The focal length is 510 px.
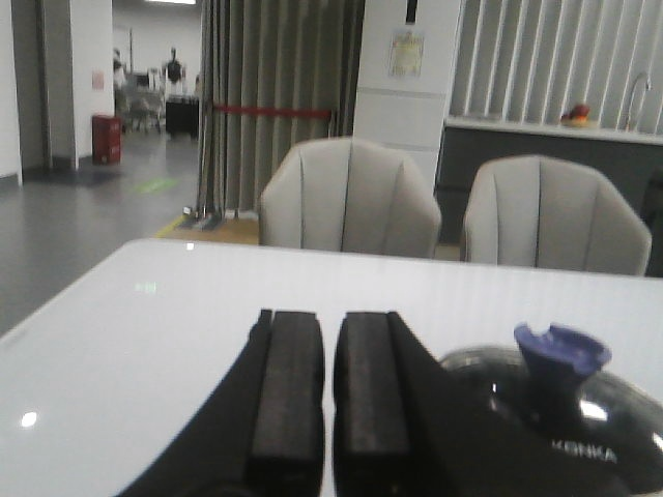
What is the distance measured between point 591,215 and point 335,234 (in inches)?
27.14

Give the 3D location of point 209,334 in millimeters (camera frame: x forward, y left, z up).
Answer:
(623, 150, -134)

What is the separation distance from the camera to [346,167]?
4.735 feet

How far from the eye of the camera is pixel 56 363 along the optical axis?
1.778 ft

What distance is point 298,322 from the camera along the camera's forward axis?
106 mm

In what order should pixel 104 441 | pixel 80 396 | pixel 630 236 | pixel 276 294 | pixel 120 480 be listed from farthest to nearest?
pixel 630 236, pixel 276 294, pixel 80 396, pixel 104 441, pixel 120 480

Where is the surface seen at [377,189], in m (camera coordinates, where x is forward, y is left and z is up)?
(1.415, -0.126, 0.099)

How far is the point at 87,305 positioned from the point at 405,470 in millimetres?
698

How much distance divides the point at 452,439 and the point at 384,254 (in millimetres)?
1349

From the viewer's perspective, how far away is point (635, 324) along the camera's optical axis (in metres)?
0.748

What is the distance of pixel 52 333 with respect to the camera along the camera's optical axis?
60.0cm

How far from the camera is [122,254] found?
0.890 m

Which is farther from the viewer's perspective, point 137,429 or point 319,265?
point 319,265

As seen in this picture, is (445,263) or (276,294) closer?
(276,294)

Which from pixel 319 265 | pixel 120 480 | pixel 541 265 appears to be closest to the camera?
pixel 120 480

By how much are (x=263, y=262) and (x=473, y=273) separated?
0.380 m

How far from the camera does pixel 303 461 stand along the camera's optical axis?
7.4 centimetres

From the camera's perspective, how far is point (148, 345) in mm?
587

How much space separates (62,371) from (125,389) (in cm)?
8.2

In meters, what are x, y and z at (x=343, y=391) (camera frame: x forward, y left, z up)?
(0.091, -0.002, -0.030)

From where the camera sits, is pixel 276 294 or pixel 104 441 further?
pixel 276 294

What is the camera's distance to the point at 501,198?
1.386 m

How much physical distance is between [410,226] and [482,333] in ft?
2.289
